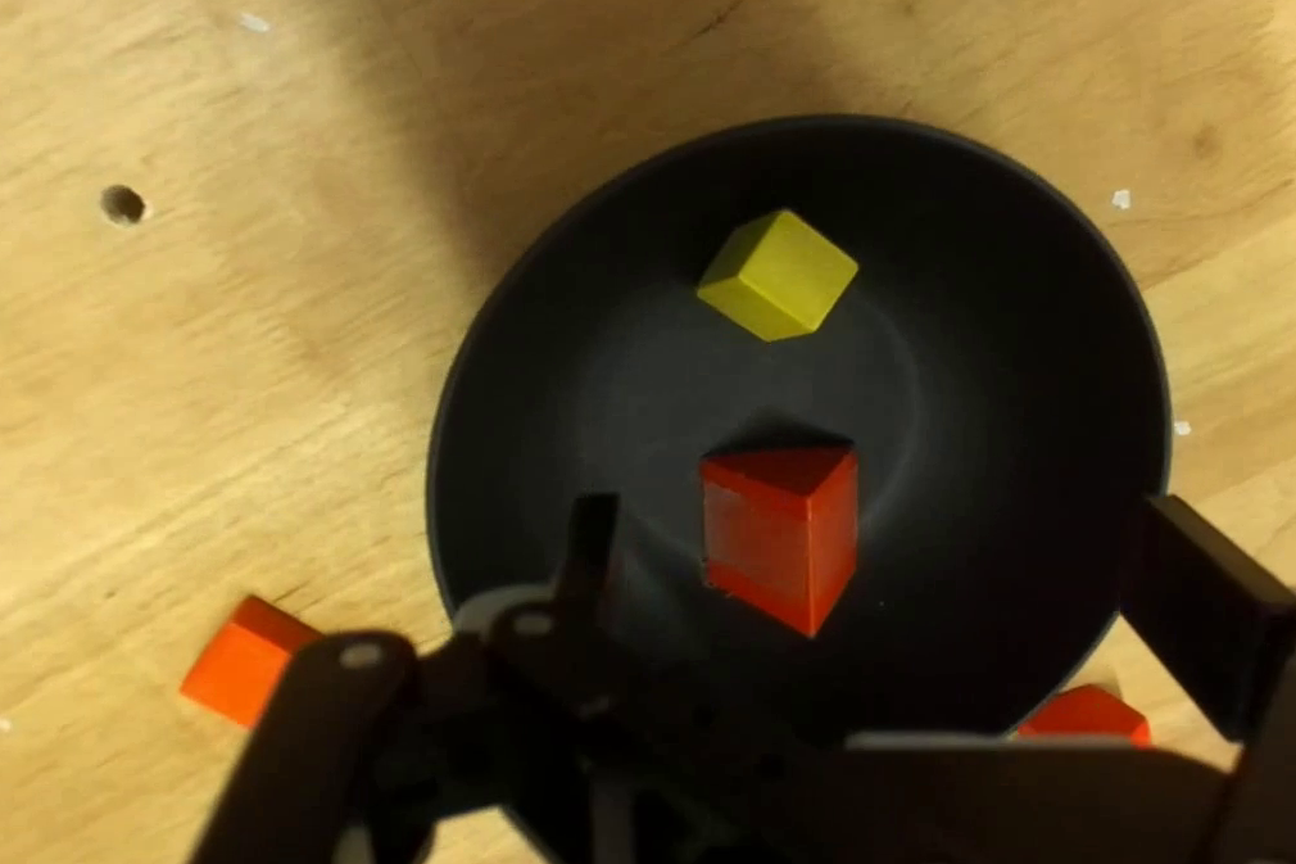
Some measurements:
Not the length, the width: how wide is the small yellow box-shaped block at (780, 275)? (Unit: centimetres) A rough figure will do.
Roughly 3 cm
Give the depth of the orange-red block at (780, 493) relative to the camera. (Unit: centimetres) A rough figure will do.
Roughly 25 cm
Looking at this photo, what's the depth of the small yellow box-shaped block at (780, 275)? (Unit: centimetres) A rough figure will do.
Roughly 23 cm
